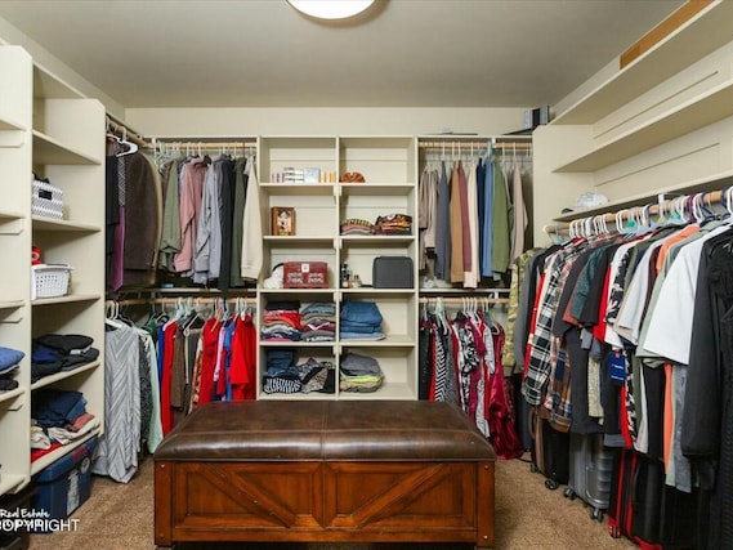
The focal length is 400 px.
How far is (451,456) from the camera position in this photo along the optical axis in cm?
144

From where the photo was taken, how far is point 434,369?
8.47 feet

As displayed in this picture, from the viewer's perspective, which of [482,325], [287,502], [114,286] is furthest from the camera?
[482,325]

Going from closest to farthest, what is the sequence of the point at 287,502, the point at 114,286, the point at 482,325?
the point at 287,502
the point at 114,286
the point at 482,325

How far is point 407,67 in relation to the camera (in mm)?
2478

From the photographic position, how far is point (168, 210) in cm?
246

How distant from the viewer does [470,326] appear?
2638 mm

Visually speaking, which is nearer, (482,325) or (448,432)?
(448,432)

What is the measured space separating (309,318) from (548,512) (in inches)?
67.3

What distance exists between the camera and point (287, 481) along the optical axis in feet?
4.66

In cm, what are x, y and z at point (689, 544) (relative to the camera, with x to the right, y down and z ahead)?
(125, 105, 160)

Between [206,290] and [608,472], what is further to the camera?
[206,290]

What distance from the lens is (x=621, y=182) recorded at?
235 centimetres

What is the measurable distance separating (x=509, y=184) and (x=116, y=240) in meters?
2.48

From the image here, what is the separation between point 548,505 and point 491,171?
1933 mm

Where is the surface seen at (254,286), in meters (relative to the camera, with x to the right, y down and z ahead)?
(-0.80, 0.08, 2.79)

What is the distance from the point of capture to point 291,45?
2235 millimetres

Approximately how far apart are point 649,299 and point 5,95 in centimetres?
256

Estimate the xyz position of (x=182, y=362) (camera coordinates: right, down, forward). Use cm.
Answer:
(-117, 56, 248)

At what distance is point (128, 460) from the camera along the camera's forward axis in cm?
216

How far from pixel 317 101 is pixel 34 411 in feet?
8.39

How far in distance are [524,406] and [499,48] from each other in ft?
7.09

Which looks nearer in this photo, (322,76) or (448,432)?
(448,432)
